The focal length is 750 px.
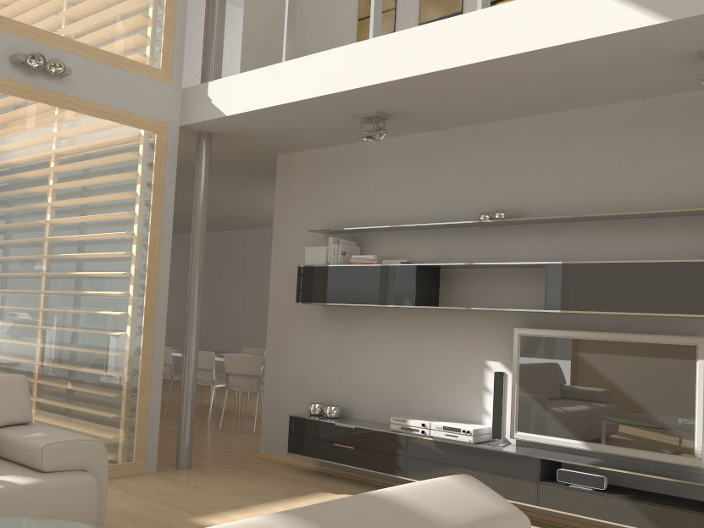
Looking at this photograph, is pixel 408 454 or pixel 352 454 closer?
pixel 408 454

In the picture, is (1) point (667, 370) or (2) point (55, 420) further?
(2) point (55, 420)

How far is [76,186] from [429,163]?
101 inches

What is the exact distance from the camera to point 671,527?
4022 mm

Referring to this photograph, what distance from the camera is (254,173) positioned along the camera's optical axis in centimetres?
779

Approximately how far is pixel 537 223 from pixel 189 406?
9.97ft

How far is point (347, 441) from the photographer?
560 cm

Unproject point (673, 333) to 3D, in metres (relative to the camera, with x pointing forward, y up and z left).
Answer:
(4.40, -0.41, -1.90)

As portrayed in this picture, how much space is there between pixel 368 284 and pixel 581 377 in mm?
1714

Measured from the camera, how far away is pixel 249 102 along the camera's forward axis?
545cm

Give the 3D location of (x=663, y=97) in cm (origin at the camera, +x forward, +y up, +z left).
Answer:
(457, 102, -191)

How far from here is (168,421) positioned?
8495mm

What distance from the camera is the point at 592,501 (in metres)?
4.32

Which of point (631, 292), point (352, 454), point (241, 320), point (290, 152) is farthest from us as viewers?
point (241, 320)

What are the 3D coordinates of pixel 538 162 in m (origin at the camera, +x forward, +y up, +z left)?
(5.09, 0.69, -1.27)

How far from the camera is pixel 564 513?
4.43 meters

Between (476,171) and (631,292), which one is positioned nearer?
(631,292)

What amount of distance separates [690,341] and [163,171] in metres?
3.94

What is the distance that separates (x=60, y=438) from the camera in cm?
378

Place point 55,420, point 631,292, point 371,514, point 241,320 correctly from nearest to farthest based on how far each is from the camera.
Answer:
point 371,514
point 631,292
point 55,420
point 241,320

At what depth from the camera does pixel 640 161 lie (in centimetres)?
463

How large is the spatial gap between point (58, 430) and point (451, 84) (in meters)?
2.99

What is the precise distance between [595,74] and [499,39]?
0.62 metres
